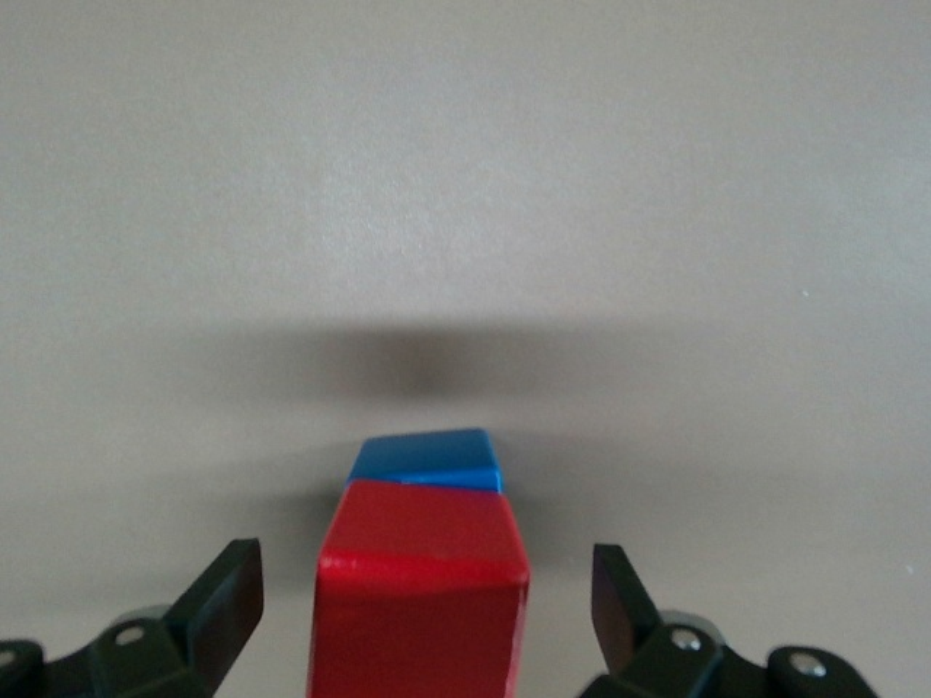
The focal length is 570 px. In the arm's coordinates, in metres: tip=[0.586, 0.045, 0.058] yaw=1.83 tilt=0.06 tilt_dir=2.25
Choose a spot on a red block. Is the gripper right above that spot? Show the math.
Red block: at (422, 567)
Where the gripper would land: (432, 556)
Gap right in the image ≈ -0.002 m
Gap up in the image ≈ 0.014 m
Image right, in the arm's axes = (cos(yaw), sin(yaw)) = (cos(1.83), sin(1.83)) = (-0.256, 0.967)
Image up, in the arm's axes = (-sin(yaw), cos(yaw)) = (-0.967, -0.256)
Move = gap right × image right + gap up × image up = -0.002 × (-0.256, 0.967) + 0.014 × (-0.967, -0.256) = (-0.013, -0.006) m
Target = tip + move = (0.586, 0.045) + (-0.013, -0.006) = (0.573, 0.039) m
Distance to move = √((-0.013)² + (-0.006)²) = 0.014 m
Lined up (within 0.02 m)? 0.014 < 0.02, so yes
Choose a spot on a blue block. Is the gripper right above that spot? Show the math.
Blue block: at (444, 458)
Where the gripper would land: (432, 556)
Gap right in the image ≈ 0.004 m
Gap up in the image ≈ 0.021 m
Image right, in the arm's axes = (cos(yaw), sin(yaw)) = (cos(1.83), sin(1.83)) = (-0.256, 0.967)
Image up, in the arm's axes = (-sin(yaw), cos(yaw)) = (-0.967, -0.256)
Move = gap right × image right + gap up × image up = 0.004 × (-0.256, 0.967) + 0.021 × (-0.967, -0.256) = (-0.021, -0.002) m
Target = tip + move = (0.586, 0.045) + (-0.021, -0.002) = (0.565, 0.043) m
Distance to move = √((-0.021)² + (-0.002)²) = 0.021 m
Lined up (within 0.02 m)? 0.021 ≥ 0.02, so no
